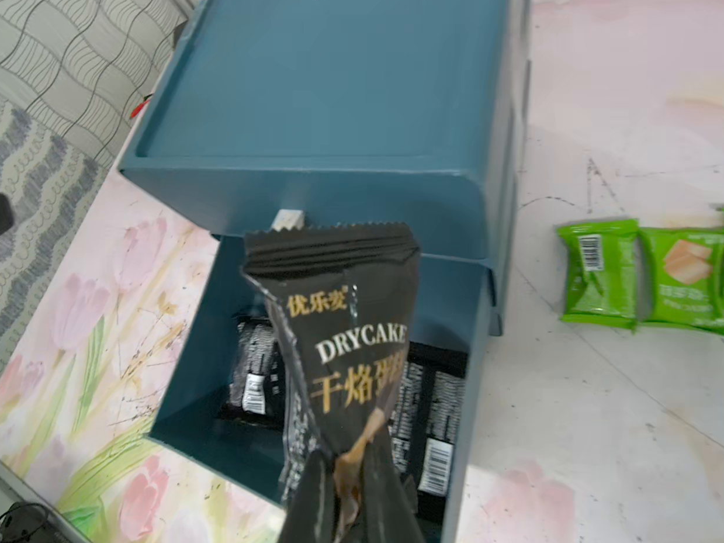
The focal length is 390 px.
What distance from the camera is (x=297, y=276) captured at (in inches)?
3.71

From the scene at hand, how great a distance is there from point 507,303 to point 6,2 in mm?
717

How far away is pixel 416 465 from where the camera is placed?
0.219 metres

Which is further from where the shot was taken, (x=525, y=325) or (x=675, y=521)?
(x=525, y=325)

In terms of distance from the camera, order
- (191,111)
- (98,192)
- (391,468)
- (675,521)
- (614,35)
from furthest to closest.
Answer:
(98,192) > (614,35) > (675,521) > (191,111) > (391,468)

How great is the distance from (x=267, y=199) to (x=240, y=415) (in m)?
0.158

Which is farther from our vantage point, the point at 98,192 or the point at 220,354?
the point at 98,192

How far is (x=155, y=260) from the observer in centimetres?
49.8

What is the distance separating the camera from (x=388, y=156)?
14.5 centimetres

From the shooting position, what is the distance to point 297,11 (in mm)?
201

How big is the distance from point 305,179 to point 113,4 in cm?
70.2

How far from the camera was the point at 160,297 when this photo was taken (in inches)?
18.55

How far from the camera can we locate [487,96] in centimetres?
14.0

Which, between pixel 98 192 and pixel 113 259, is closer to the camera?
pixel 113 259

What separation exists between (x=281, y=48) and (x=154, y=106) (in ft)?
0.255

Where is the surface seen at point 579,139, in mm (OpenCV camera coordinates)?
(195, -112, 358)

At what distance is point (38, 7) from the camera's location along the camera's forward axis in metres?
0.519

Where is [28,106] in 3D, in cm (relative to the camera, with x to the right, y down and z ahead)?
(-48.2, -22.3, 53.0)

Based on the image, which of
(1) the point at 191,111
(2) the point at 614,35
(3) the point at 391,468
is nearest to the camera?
(3) the point at 391,468

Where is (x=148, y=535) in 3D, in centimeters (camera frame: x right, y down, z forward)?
(-19.9, 22.8, 37.0)

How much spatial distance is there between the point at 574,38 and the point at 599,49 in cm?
2.8

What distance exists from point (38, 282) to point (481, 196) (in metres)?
0.709

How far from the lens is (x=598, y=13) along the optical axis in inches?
15.65
